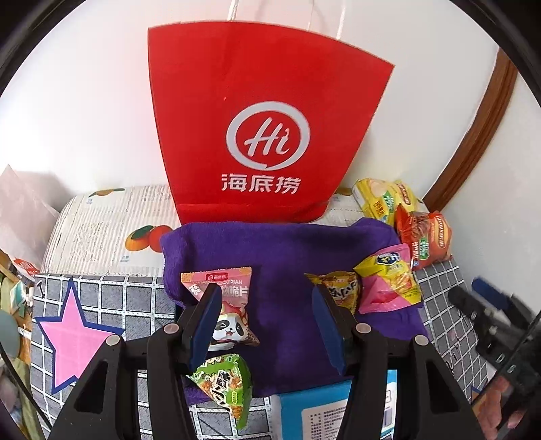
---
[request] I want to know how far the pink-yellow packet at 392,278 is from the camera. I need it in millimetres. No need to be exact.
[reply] 239 millimeters
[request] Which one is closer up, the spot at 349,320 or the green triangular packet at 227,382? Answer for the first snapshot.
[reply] The spot at 349,320
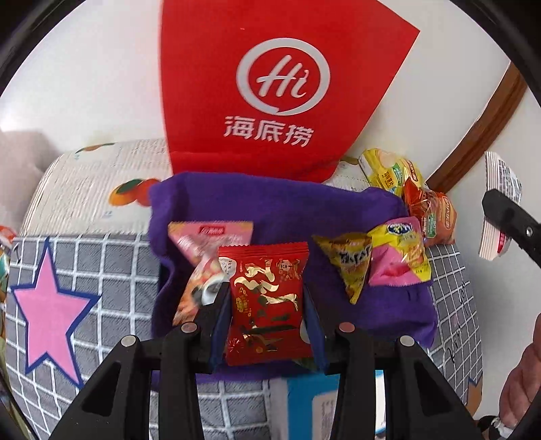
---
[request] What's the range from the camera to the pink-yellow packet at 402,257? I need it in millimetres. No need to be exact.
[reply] 215 millimeters
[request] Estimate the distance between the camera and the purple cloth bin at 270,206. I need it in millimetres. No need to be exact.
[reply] 249 millimeters
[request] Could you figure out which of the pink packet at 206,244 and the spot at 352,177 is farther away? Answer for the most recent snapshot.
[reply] The spot at 352,177
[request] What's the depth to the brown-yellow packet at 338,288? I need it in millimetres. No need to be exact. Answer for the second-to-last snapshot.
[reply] 228 millimeters
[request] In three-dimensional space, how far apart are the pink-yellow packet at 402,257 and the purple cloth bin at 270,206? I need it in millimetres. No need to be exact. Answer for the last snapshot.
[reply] 176 millimeters
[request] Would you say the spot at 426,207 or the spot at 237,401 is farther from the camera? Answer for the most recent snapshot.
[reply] The spot at 426,207
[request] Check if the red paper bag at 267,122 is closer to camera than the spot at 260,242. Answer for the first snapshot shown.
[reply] Yes
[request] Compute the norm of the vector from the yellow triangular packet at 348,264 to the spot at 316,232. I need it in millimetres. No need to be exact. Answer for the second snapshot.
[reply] 65 millimeters
